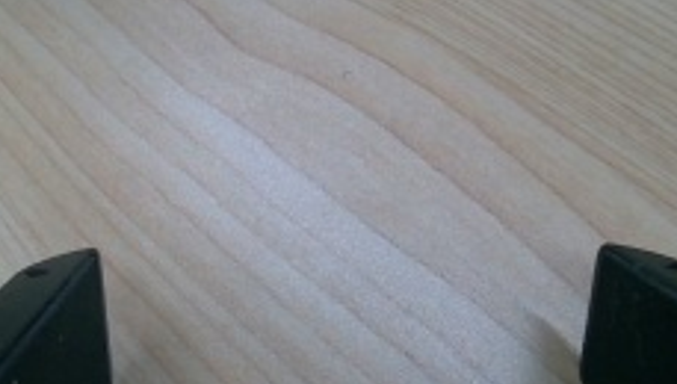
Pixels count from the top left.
camera range to the spot at pixel x=45, y=140: 12.2 cm.
the spot at pixel x=625, y=264 camera range: 8.1 cm.
distance from camera to the spot at pixel x=501, y=1: 15.2 cm.
foreground pick, the spot at pixel x=628, y=264 vs the spot at pixel x=545, y=255: The spot at pixel x=628, y=264.
the spot at pixel x=545, y=255 / the spot at pixel x=625, y=264 distance: 3.5 cm.
Distance (the spot at pixel x=628, y=264, the spot at pixel x=501, y=1): 8.8 cm.
